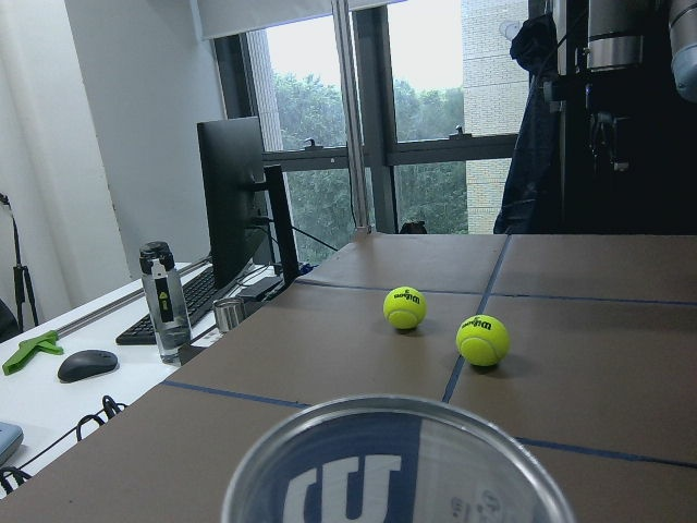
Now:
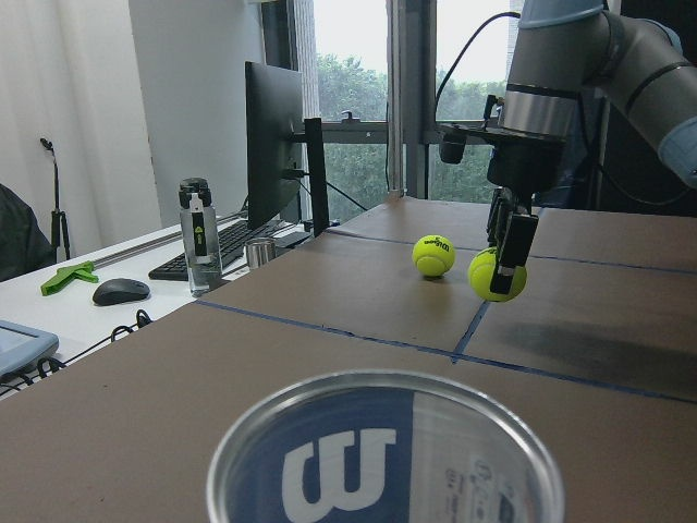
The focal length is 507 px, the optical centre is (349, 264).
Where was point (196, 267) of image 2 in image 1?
[164, 332]
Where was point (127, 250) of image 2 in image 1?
[92, 313]
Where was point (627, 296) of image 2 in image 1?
[600, 337]
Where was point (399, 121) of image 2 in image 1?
[359, 154]
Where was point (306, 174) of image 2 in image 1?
[271, 221]
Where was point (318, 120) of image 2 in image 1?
[278, 165]
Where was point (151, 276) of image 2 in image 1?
[119, 341]
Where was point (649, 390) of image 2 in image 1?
[631, 453]
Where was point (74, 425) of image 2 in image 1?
out of view
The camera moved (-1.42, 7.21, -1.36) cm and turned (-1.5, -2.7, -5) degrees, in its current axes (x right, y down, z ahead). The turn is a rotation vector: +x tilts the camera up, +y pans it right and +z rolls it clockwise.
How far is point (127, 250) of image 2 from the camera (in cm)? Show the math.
Match in image 1: (92, 313)
Lens distortion: small
Without the rotation = (92, 313) rotated by (1.5, 2.7, 5) degrees = (119, 278)
Disparity in y = 278 - 250 = 28 px
Pixels from centre = 278 - 264 = 14 px
Depth = (focal length * move down - pixels from centre * move ahead) / disparity = (507 * 7.21 - 14 * (-1.36)) / 28 = (3655.47 - (-19.04)) / 28 = 3674.51 / 28 = 131.2 cm
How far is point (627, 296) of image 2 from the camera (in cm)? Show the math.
Match in image 1: (600, 337)
Lens distortion: small
Without the rotation = (600, 337) rotated by (1.5, 2.7, 5) degrees = (622, 348)
Disparity in y = 348 - 296 = 52 px
Pixels from centre = 348 - 264 = 84 px
Depth = (focal length * move down - pixels from centre * move ahead) / disparity = (507 * 7.21 - 84 * (-1.36)) / 52 = (3655.47 - (-114.24)) / 52 = 3769.71 / 52 = 72.5 cm
